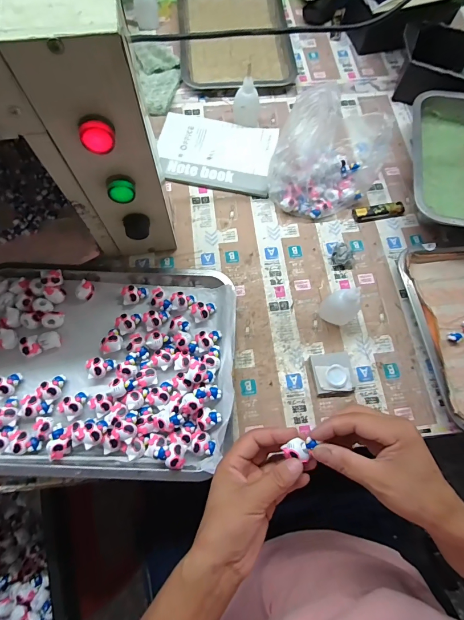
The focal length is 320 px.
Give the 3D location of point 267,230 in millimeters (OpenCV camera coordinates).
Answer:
(55, -122, 492)

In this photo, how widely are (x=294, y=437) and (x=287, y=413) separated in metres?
0.083

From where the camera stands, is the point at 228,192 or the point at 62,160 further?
the point at 228,192

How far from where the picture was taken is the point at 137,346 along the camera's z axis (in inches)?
15.72

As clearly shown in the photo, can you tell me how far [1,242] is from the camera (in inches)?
17.54

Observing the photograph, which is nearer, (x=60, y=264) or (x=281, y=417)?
(x=281, y=417)

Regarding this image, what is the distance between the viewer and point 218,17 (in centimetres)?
64.3

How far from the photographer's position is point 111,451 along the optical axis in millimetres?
366

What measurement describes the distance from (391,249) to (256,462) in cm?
36.4

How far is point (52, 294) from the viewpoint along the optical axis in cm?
42.2

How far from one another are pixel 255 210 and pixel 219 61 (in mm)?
333

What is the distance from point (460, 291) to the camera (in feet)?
1.490

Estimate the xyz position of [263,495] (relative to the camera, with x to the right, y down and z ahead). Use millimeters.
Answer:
(28, 166, 285)

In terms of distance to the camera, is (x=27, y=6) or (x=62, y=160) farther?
(x=62, y=160)

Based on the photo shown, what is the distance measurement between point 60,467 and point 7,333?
18.1 cm

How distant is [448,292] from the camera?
0.455 metres

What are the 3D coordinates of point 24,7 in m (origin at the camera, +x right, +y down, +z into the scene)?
(-0.140, -0.205, 0.216)

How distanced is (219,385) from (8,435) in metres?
0.247

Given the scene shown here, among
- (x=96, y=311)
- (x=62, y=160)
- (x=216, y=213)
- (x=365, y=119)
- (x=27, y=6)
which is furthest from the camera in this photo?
(x=365, y=119)

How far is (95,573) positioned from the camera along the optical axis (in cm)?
55.3

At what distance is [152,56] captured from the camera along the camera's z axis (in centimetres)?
57.7

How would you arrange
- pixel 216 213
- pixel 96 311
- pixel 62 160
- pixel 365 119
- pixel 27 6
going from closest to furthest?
pixel 27 6
pixel 62 160
pixel 96 311
pixel 216 213
pixel 365 119

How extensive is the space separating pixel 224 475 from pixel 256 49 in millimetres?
727
